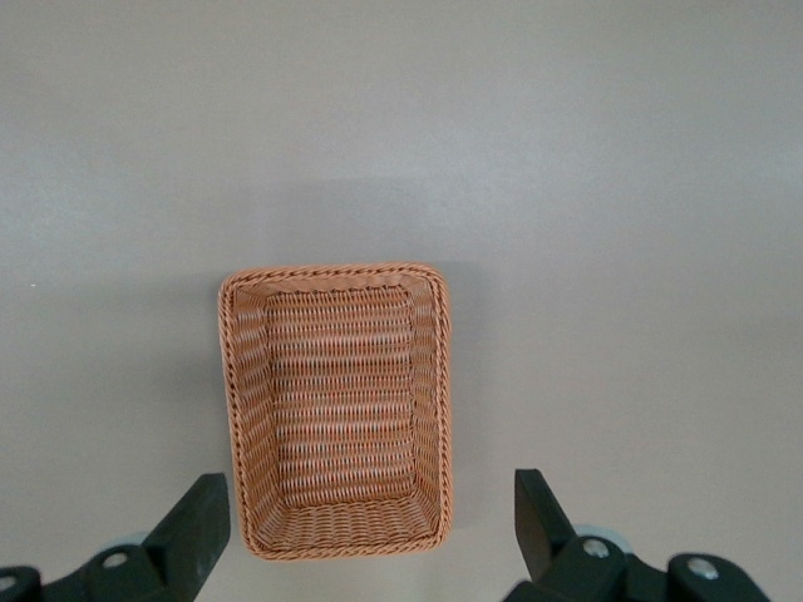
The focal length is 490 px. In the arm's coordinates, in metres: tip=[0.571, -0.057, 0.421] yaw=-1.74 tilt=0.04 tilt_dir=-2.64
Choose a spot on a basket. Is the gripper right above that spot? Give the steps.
Basket: at (338, 409)
Spot straight below the gripper: (383, 303)
Gap right in the image ≈ -0.058 m
Gap up in the image ≈ -0.130 m
Image right, in the arm's axes = (cos(yaw), sin(yaw)) = (cos(-1.74), sin(-1.74)) = (-0.168, -0.986)
Image up, in the arm's axes = (-sin(yaw), cos(yaw)) = (0.986, -0.168)
Move = gap right * image right + gap up * image up = -0.058 * (-0.168, -0.986) + (-0.130) * (0.986, -0.168) = (-0.118, 0.079) m
Target = tip + move = (0.571, -0.057) + (-0.118, 0.079) = (0.453, 0.022) m
Length of the move = sqrt((-0.118)^2 + 0.079^2) = 0.142 m
Lined up (within 0.02 m)? 0.142 >= 0.02, so no
